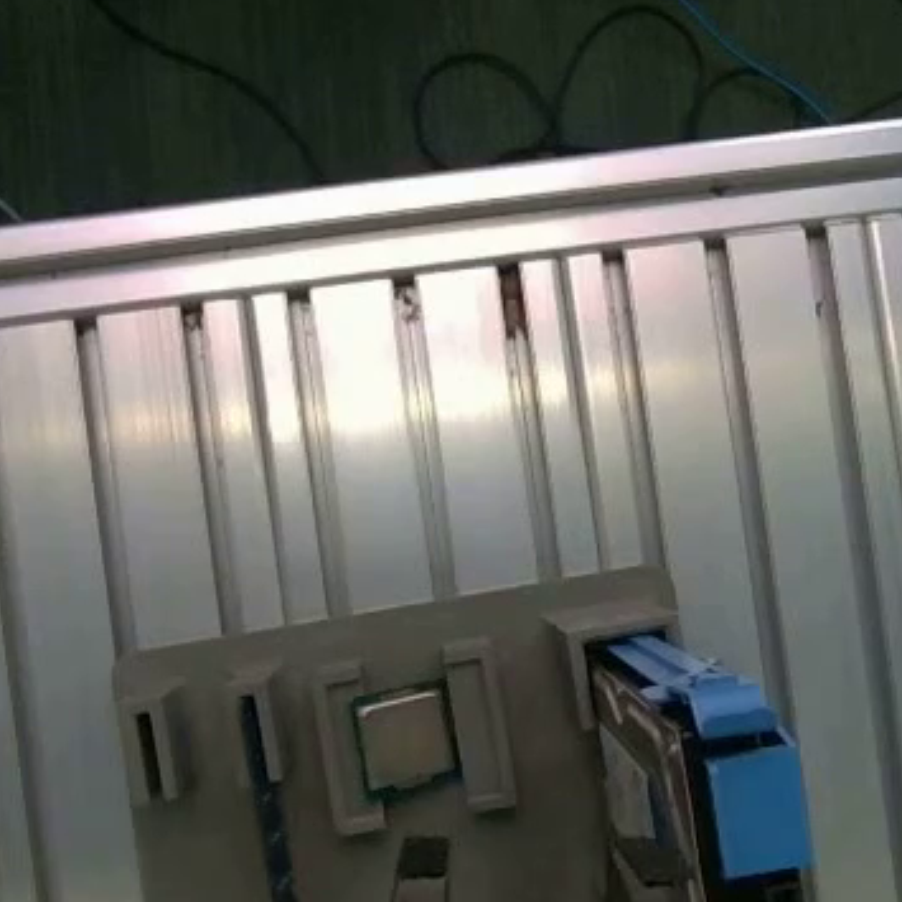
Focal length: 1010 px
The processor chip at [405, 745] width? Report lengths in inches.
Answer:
1.3 in wide.
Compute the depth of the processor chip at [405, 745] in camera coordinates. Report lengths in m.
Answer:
I'd estimate 0.358 m.
